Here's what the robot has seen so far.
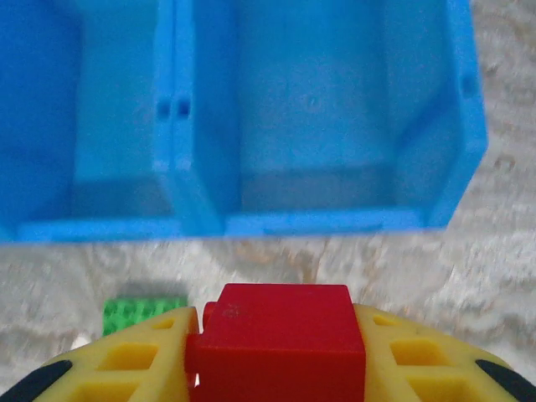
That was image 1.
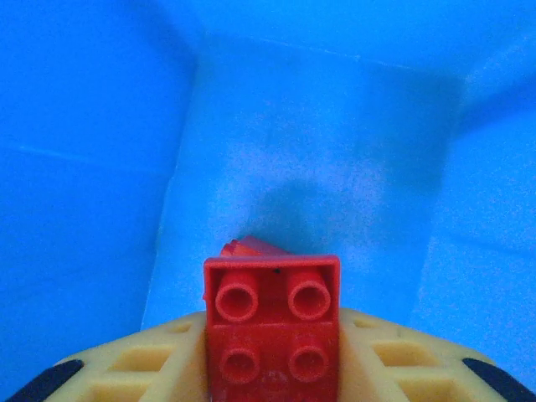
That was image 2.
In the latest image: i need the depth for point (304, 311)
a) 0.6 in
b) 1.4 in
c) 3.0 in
c
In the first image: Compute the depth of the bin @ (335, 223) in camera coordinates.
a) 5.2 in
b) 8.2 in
b
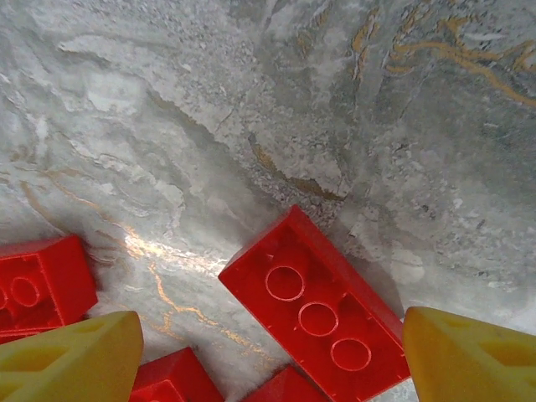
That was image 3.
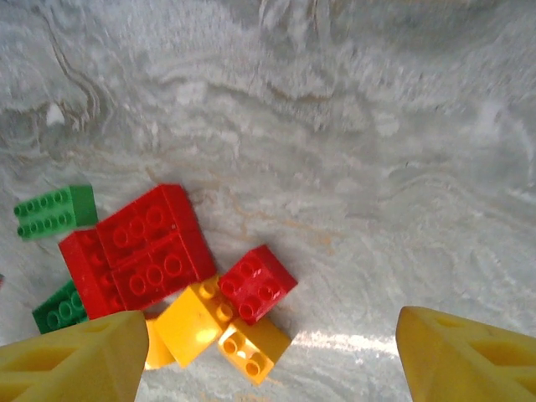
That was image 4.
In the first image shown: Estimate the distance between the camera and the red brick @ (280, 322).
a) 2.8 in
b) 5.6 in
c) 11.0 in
a
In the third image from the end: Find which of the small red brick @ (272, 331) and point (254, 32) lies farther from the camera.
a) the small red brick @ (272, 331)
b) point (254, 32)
b
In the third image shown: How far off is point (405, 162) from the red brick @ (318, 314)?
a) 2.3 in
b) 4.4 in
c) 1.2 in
a
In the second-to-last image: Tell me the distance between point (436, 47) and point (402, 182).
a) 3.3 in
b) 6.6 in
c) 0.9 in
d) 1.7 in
d
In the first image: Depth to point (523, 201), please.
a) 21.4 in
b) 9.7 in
b
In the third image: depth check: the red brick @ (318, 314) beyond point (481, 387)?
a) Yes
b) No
a
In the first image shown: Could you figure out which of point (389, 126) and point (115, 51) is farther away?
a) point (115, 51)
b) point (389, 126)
a
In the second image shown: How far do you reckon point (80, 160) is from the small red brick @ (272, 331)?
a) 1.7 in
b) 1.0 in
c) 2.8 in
c
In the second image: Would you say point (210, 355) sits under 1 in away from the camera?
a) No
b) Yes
a
